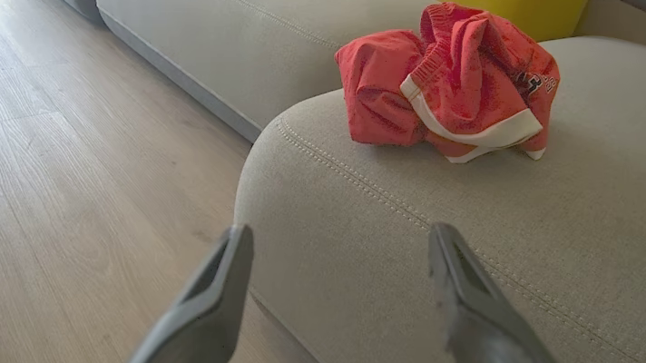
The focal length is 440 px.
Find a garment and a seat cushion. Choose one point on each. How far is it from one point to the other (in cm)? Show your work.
Garment: pixel (450, 87), depth ≈ 39.6 cm
Seat cushion: pixel (640, 235), depth ≈ 37.7 cm
Offset in the image plane ≈ 20.7 cm
Depth offset = 39.6 - 37.7 = 1.9 cm
Distance = √(offset in the image plane² + depth offset²) = √(20.7² + 1.9²) = 20.8 cm
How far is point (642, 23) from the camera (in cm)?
114.6
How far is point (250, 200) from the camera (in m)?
0.53
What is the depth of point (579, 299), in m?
0.33
